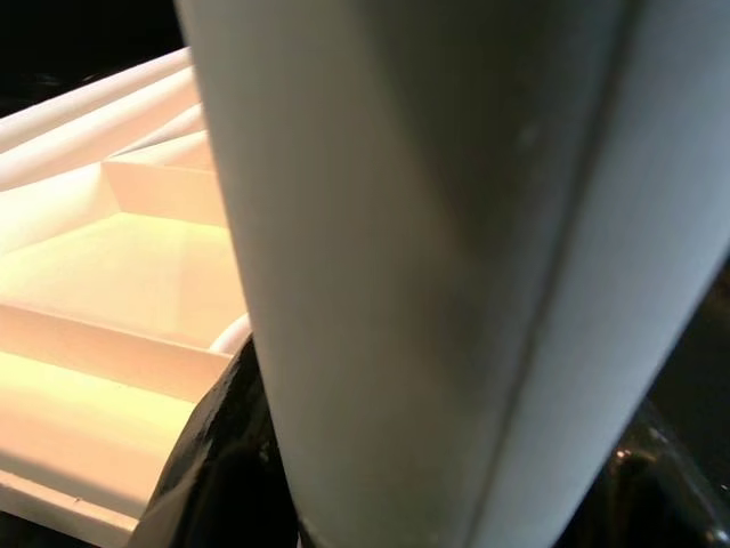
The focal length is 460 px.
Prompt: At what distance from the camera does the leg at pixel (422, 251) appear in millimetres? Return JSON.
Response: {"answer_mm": 46}

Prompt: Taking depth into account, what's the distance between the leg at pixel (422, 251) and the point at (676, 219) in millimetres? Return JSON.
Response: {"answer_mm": 26}

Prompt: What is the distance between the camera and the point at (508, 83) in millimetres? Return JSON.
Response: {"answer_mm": 38}

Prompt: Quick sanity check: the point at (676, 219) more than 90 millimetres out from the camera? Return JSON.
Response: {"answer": false}

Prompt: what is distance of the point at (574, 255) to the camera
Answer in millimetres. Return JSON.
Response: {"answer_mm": 45}

